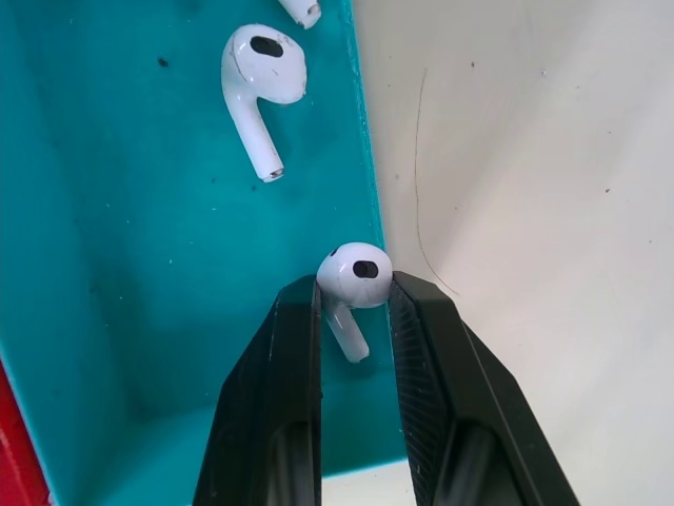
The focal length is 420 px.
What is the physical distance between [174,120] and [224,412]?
0.07 meters

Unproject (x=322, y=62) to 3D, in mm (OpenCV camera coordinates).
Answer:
(-3, -48, 104)

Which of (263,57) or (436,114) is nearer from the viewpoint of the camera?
(263,57)

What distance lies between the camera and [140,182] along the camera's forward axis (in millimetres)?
106

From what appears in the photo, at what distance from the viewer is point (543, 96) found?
0.12m

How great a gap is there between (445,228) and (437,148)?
2.3 cm

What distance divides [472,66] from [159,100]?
0.08 metres

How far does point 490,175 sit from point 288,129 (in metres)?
0.06

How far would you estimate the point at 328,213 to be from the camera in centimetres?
11.5

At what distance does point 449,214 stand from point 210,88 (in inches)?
2.90

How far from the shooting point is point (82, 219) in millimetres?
107

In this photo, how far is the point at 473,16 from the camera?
110mm

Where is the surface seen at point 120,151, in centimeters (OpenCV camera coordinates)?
(-5.4, -2.5, 10.4)

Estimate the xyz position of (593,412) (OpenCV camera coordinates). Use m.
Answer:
(0.092, 0.057, 0.146)

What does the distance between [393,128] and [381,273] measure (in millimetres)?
43

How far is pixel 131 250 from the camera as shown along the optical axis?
0.11 meters

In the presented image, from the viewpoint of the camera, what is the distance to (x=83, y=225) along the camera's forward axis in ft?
0.35

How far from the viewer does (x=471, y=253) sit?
12.6 cm

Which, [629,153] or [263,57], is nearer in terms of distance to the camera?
[263,57]

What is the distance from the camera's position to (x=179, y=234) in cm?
11.0
